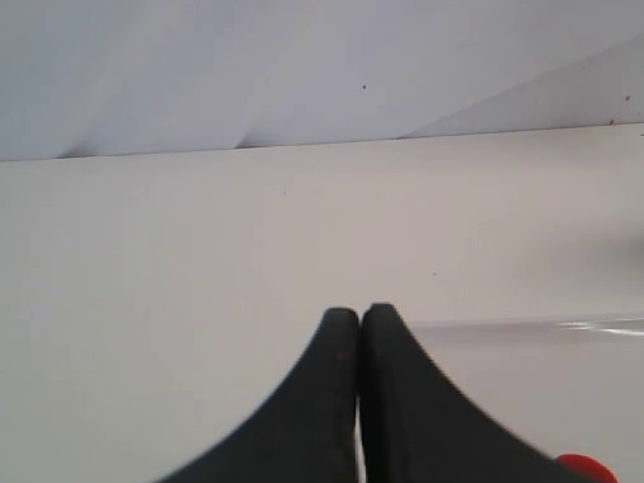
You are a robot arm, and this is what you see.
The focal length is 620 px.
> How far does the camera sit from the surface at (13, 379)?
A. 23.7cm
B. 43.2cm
B.
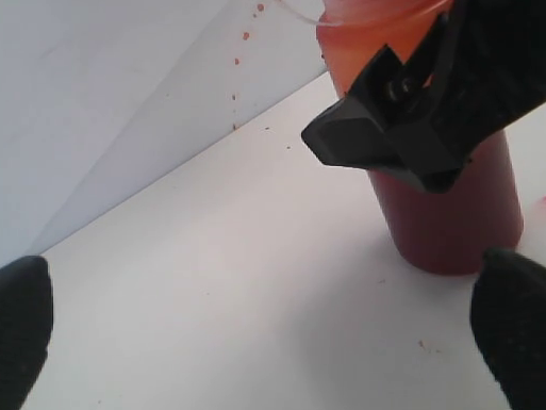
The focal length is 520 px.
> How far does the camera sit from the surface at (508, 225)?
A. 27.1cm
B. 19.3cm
A.
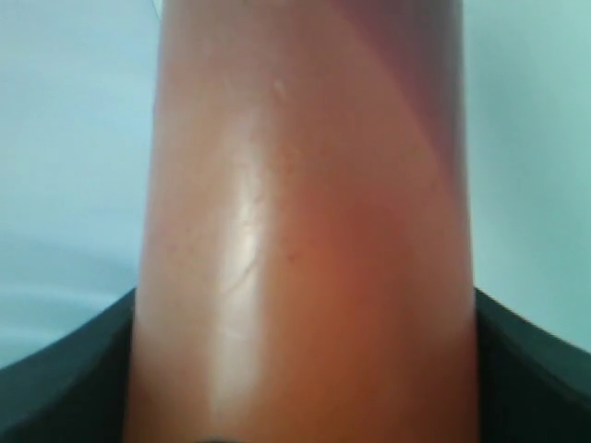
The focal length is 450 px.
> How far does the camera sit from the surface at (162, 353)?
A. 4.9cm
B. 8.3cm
B.
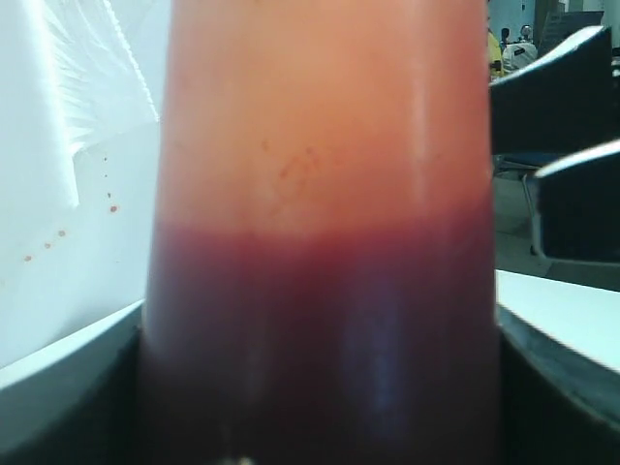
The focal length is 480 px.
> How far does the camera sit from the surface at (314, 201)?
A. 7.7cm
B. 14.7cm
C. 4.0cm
A.
